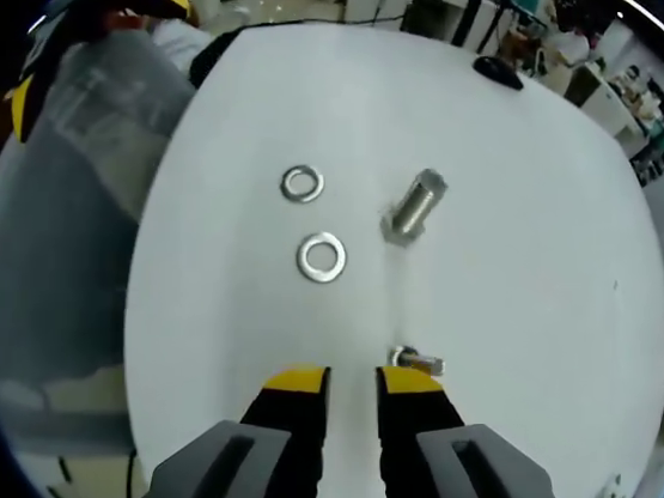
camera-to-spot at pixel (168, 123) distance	23.4 centimeters.
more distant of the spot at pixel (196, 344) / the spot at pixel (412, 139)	The spot at pixel (412, 139).
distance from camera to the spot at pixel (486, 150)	23.0 centimeters.
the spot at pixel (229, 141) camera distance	21.6 centimeters.
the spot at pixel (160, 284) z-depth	16.8 centimeters.
